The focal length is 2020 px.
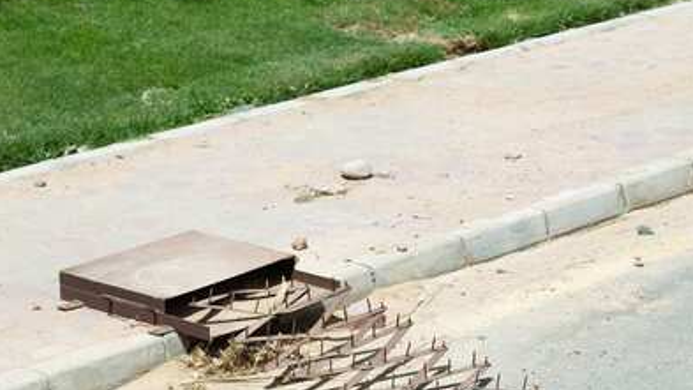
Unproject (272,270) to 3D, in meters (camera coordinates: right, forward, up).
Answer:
(-0.31, 8.36, -0.31)

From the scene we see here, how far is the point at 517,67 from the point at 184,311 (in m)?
5.04

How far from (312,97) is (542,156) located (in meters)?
1.82

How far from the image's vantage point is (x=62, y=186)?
33.1 feet

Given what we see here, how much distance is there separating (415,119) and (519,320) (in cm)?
317

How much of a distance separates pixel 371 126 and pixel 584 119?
1202 mm

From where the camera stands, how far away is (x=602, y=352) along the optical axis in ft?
25.9

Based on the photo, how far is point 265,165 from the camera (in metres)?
10.4

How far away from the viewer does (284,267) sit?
8393mm

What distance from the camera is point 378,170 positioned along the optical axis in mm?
10297

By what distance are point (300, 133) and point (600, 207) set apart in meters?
2.00

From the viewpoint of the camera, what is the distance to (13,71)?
468 inches

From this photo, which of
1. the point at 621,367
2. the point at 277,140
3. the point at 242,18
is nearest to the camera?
the point at 621,367

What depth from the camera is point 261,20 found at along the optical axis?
13.2 m

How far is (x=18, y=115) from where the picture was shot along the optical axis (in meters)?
11.2

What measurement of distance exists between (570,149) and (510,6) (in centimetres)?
361

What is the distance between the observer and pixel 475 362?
776 centimetres

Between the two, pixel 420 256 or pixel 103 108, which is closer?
pixel 420 256

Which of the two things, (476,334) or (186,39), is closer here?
(476,334)

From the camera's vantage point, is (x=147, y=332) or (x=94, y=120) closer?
(x=147, y=332)

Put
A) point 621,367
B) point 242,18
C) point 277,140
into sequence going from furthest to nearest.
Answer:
point 242,18
point 277,140
point 621,367

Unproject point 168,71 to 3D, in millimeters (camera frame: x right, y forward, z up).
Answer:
(-1067, 12148, 739)

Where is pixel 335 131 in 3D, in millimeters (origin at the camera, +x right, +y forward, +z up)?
(-58, 11082, 348)
